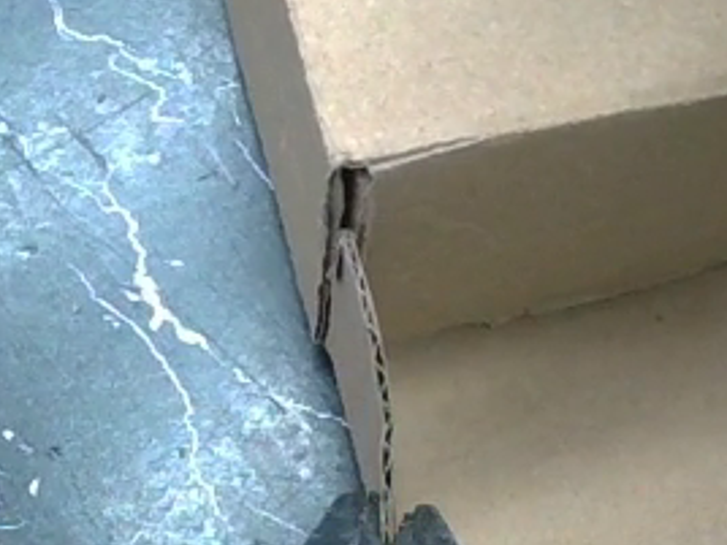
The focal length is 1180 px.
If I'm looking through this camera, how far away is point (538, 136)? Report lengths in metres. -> 0.126
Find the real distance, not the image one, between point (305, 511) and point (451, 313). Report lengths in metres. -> 0.039
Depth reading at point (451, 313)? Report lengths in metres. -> 0.170
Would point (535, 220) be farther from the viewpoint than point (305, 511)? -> No.
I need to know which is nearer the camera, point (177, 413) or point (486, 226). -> point (486, 226)
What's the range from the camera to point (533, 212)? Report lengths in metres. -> 0.144
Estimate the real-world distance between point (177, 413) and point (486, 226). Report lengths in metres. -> 0.065
